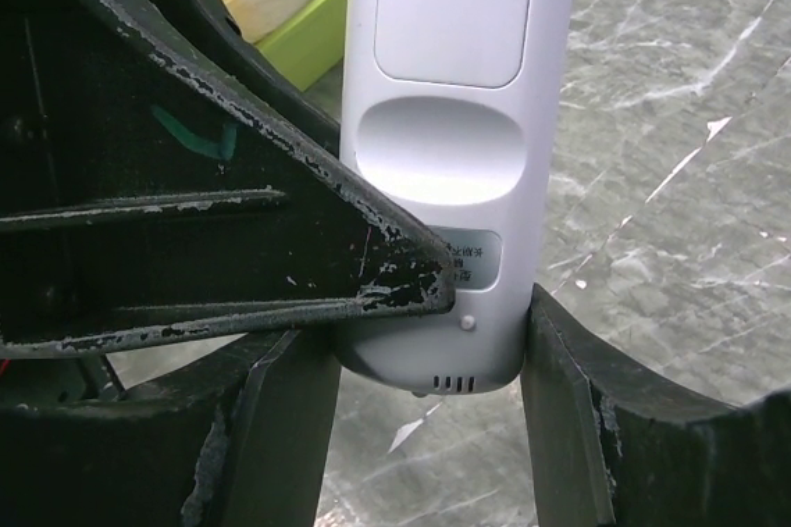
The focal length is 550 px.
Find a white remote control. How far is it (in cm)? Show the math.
Location: (459, 17)
Edges: (342, 135), (551, 147)
Span in the image = √((551 - 342)² + (147 - 135)²) = 209 px
Actual span ≈ 4.2 cm
Distance from the camera = focal length × actual span / span in the image = 550 × 4.2 / 209 = 11.1 cm
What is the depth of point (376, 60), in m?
0.104
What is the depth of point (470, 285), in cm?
11.2
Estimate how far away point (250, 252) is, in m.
0.103
